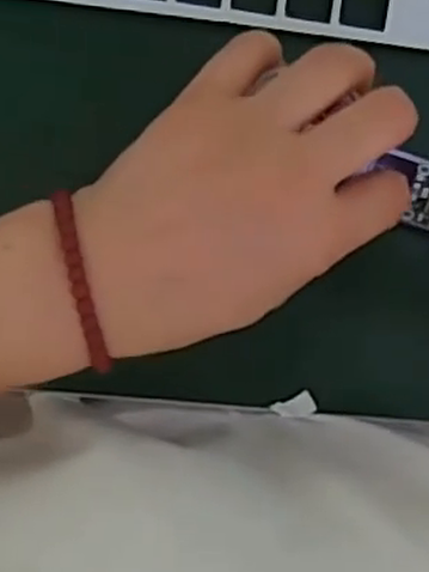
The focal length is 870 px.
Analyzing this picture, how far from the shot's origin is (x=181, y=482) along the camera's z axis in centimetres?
30.4

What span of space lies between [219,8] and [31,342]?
0.547 feet

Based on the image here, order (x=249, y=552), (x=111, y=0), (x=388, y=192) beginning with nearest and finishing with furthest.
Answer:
(x=249, y=552)
(x=388, y=192)
(x=111, y=0)

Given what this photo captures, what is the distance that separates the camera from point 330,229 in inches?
11.81

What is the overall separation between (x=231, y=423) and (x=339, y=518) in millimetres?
84

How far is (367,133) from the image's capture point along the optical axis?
0.976ft

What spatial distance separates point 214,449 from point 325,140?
0.414 feet

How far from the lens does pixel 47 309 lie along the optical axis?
29.1 centimetres

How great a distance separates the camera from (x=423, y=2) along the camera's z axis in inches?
14.48

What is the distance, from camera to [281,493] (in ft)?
1.027

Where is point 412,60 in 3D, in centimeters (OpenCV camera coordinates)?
(8.6, -9.8, 37.5)

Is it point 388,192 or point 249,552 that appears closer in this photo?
point 249,552

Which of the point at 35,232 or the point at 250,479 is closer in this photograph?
the point at 35,232

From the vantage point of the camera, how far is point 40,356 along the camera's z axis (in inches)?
11.78

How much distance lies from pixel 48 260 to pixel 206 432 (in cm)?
11.3

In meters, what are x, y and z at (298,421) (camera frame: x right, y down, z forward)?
(0.037, 0.060, 0.383)

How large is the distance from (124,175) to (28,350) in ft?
0.225

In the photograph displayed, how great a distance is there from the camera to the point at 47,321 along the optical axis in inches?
11.51

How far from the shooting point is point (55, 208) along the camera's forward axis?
29.4cm

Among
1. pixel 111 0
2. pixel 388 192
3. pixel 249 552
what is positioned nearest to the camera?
pixel 249 552

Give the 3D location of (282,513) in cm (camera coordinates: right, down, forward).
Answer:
(2.4, 7.9, 30.1)
